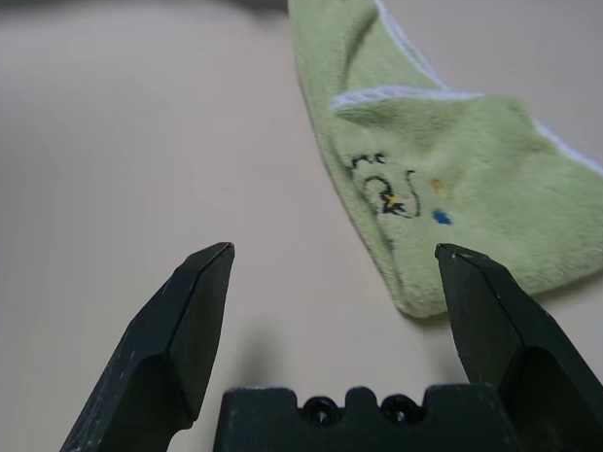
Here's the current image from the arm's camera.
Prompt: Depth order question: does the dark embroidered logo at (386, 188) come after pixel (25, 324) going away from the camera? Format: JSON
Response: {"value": true}

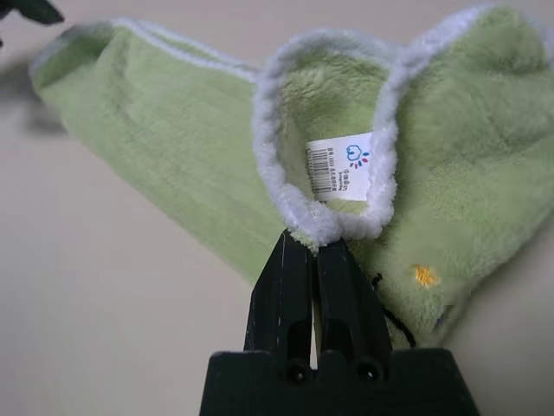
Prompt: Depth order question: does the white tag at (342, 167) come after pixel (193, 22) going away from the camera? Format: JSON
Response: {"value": false}

